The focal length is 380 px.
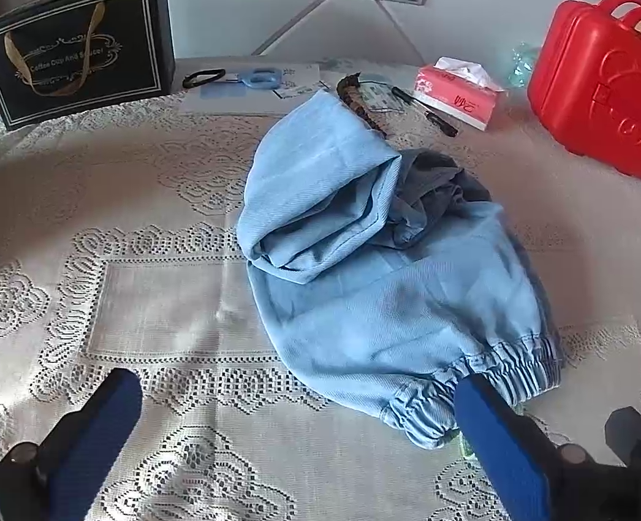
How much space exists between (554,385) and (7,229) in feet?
1.68

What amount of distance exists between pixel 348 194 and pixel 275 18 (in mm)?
563

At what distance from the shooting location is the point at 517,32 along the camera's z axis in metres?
0.63

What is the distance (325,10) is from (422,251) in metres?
0.58

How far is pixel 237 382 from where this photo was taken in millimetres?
239

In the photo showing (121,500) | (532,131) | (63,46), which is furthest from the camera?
(532,131)

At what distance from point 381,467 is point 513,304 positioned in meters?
0.14

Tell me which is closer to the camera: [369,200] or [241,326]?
[369,200]

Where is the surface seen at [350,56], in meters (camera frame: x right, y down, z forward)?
(0.067, -0.412, 0.682)

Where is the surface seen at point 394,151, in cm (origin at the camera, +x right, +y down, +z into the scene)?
(4.3, -6.1, 20.4)

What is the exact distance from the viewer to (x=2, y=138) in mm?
389

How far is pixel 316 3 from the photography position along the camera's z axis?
1.928 ft

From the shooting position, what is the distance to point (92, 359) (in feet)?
0.76

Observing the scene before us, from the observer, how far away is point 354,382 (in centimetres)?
21.9

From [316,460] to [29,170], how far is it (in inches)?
17.66

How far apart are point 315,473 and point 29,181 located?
427mm

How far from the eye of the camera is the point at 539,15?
591mm

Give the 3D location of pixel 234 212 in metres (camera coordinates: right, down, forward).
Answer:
(-0.077, -0.043, 0.332)

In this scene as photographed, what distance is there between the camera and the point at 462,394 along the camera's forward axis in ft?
0.35

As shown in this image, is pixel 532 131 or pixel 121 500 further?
pixel 532 131

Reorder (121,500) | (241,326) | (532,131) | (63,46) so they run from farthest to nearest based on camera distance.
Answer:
1. (532,131)
2. (63,46)
3. (241,326)
4. (121,500)

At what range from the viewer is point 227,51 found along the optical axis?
64.4 cm
